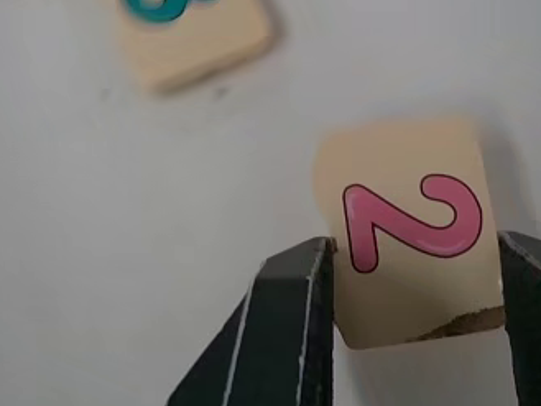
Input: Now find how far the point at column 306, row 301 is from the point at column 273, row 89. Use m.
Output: ~0.058 m
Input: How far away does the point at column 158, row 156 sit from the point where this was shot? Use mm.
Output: The point at column 158, row 156 sits about 123 mm away.
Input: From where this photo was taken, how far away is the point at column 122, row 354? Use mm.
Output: That's 111 mm.
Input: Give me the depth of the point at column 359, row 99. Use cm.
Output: Maybe 12.3 cm.
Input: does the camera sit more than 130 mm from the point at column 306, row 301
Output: no
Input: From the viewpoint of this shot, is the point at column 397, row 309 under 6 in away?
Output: yes
